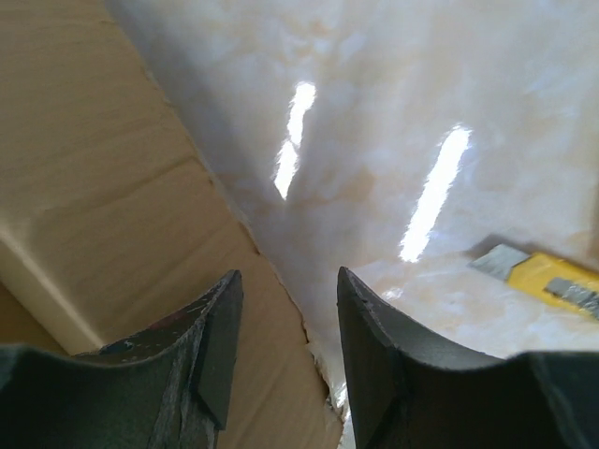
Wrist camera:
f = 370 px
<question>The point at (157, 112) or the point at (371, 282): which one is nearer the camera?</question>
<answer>The point at (157, 112) is closer to the camera.</answer>
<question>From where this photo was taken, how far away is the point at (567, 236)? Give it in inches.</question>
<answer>Roughly 7.1 inches.</answer>
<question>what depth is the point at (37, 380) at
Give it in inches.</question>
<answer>1.4 inches, roughly.</answer>
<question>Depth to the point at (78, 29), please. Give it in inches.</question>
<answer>The point at (78, 29) sits about 5.2 inches away.</answer>
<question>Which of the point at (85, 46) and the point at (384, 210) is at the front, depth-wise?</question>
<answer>The point at (85, 46), it seems.</answer>
